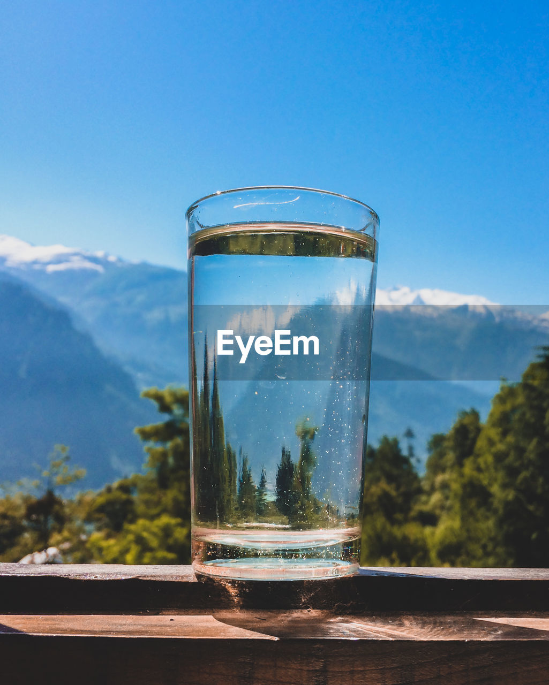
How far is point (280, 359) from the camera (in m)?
0.20
